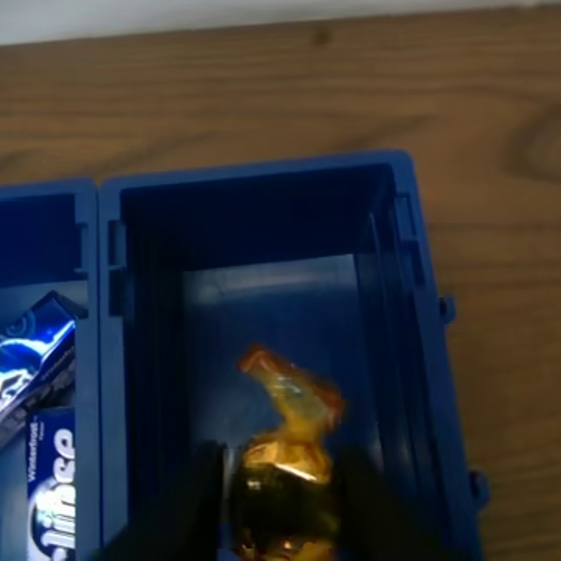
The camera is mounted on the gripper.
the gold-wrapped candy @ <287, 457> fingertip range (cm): 1.5
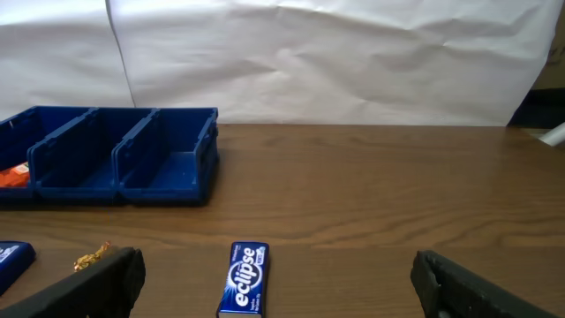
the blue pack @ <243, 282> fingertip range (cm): 17.2
